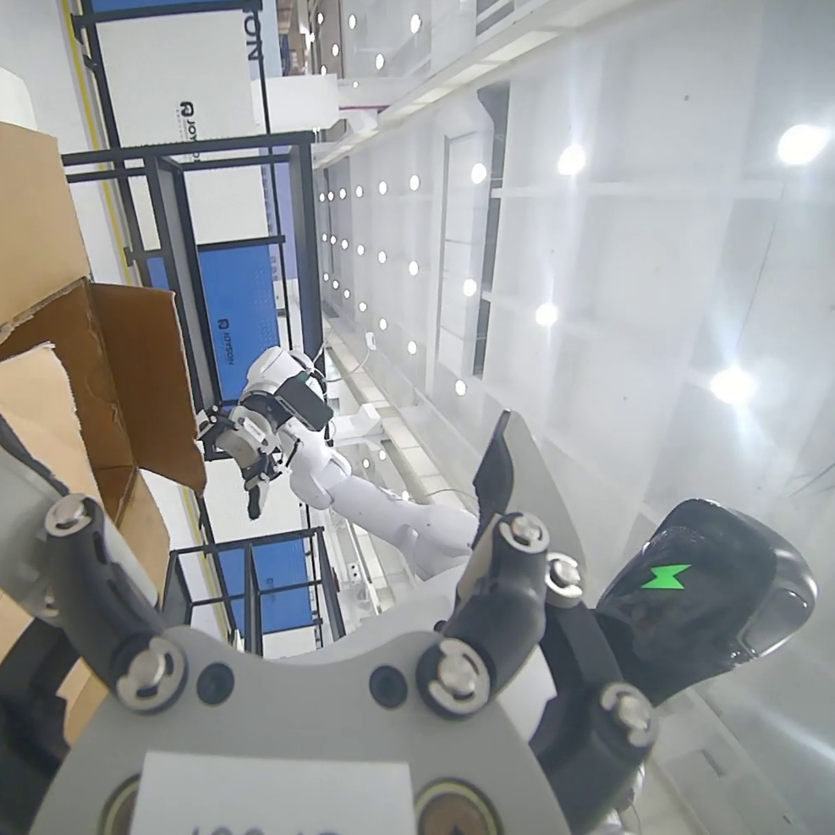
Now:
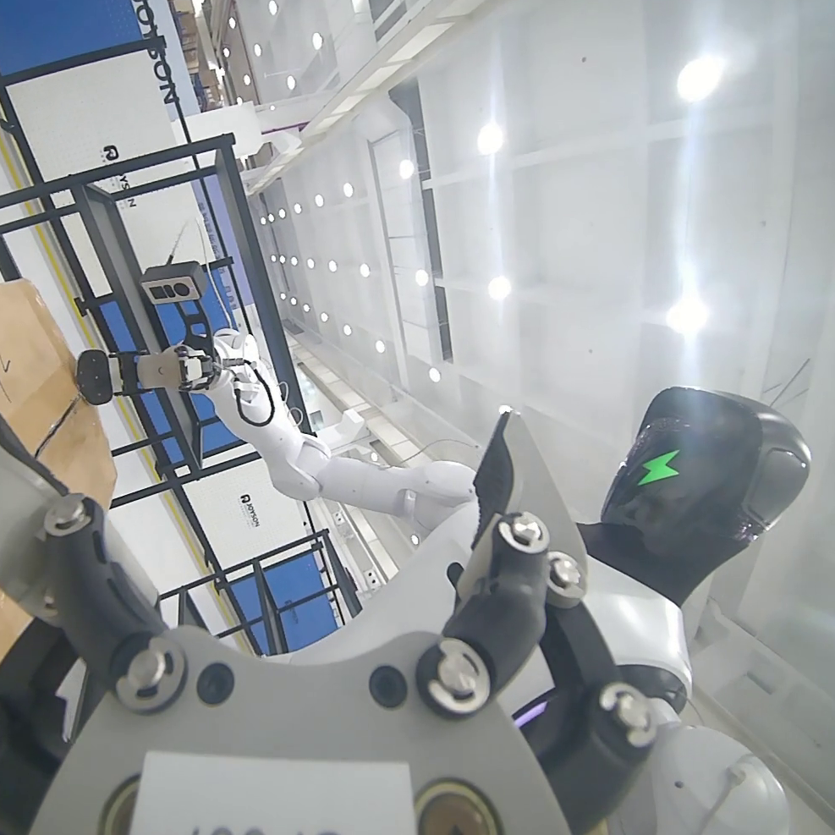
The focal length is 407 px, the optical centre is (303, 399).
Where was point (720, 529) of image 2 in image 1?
[710, 650]
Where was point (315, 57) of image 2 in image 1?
[410, 40]
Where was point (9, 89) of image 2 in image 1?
[99, 26]
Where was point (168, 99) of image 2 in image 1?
[253, 56]
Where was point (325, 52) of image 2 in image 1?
[420, 37]
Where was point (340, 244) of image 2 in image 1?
[394, 236]
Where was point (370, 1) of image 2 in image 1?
out of view
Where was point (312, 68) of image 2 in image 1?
[404, 51]
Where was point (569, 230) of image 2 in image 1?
[633, 271]
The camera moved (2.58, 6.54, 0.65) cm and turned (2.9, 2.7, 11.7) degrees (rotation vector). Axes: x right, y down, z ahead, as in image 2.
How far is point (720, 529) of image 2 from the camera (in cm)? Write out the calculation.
In image 1: (710, 650)
Lens distortion: too large to triangulate
Estimated depth ~ 44.1 cm
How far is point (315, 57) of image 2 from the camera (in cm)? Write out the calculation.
In image 1: (410, 40)
Lens distortion: too large to triangulate
Estimated depth ~ 504.2 cm
